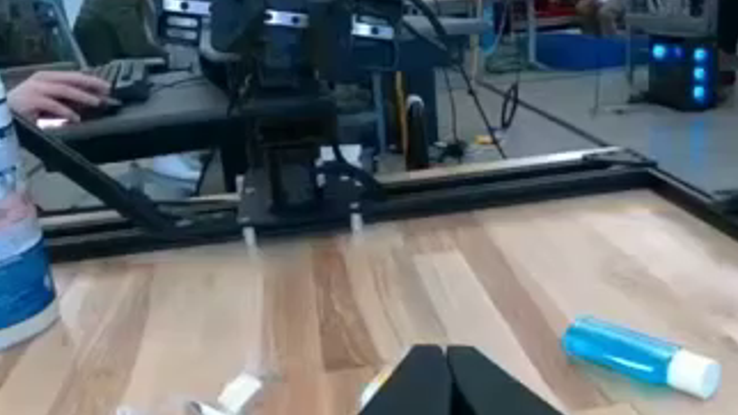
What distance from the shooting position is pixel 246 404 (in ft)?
1.480

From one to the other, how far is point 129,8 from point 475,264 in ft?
10.120

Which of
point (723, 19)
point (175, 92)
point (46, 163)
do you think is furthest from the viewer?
point (723, 19)

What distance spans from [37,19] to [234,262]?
15.502 ft

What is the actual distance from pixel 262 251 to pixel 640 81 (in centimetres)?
552.9

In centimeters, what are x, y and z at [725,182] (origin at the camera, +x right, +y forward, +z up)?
(168.6, 351.3, 11.6)

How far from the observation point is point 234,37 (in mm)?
536

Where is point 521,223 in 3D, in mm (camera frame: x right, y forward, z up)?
(148, 722, -16)

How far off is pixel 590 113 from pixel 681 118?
60.3 cm

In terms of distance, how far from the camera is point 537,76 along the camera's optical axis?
6.165m

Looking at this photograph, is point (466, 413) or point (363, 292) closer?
point (466, 413)

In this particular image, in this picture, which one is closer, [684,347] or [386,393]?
[386,393]

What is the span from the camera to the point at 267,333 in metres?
0.547

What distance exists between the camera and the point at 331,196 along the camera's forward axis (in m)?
0.765

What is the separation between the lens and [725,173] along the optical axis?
3628 mm

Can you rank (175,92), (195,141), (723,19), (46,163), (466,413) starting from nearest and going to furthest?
1. (466,413)
2. (46,163)
3. (195,141)
4. (175,92)
5. (723,19)

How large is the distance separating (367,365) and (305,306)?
113 millimetres

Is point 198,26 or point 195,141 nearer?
point 198,26

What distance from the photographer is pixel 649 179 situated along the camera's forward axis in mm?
780

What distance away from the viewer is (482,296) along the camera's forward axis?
0.573 metres

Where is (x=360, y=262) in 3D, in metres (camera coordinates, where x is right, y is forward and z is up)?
(-0.007, 0.668, -0.050)

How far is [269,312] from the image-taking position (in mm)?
582

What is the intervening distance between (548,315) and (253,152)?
378 millimetres
